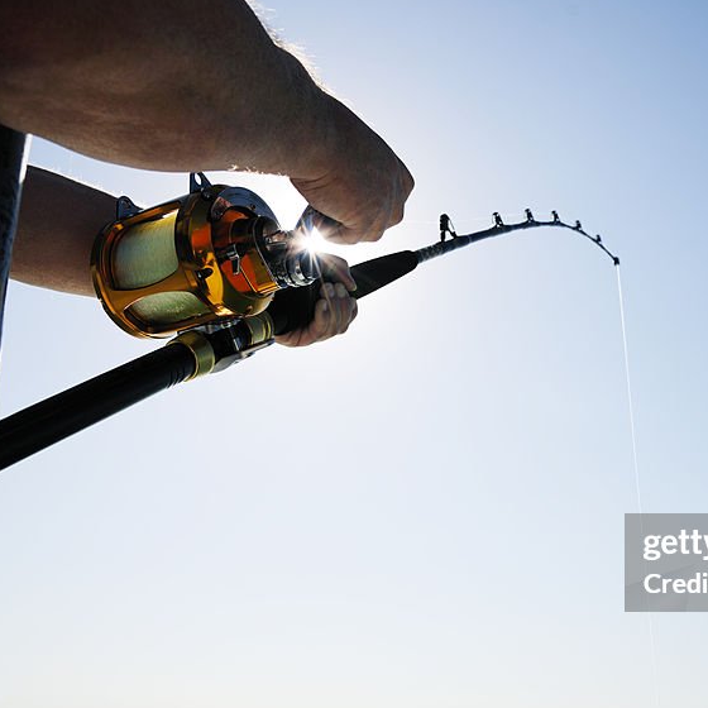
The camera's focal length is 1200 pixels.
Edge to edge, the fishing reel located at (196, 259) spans 13 cm.
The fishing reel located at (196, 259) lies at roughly 106 cm from the camera.
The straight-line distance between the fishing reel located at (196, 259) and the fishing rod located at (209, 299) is 4 cm.
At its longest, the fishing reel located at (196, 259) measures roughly 19 cm.
